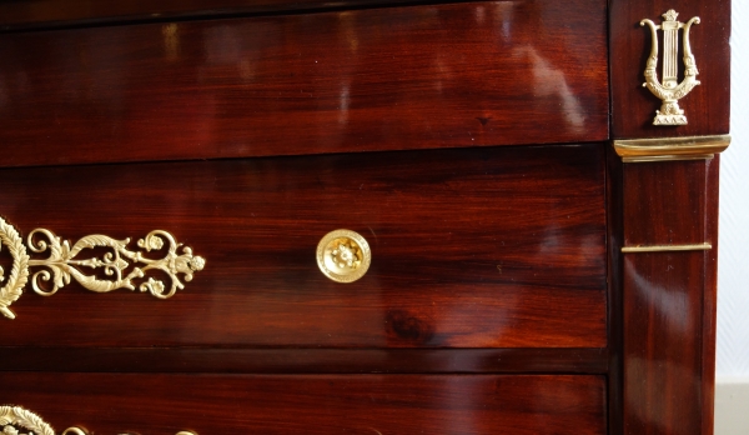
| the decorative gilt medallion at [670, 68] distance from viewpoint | 856 millimetres |
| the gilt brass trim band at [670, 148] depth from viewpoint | 861 millimetres |
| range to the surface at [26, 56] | 941 millimetres |
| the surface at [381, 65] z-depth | 892 millimetres |
